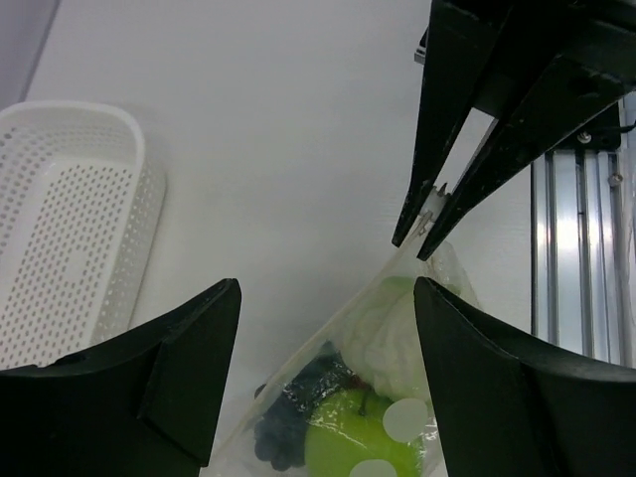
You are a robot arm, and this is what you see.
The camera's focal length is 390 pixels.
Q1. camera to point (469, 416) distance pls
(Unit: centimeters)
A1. around 9.2 cm

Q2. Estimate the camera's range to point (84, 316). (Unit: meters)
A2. around 0.456 m

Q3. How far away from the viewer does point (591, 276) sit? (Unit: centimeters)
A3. around 37.7 cm

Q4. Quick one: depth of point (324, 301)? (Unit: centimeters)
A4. around 41.5 cm

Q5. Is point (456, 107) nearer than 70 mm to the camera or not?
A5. no

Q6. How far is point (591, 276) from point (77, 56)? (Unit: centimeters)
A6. around 73.7 cm

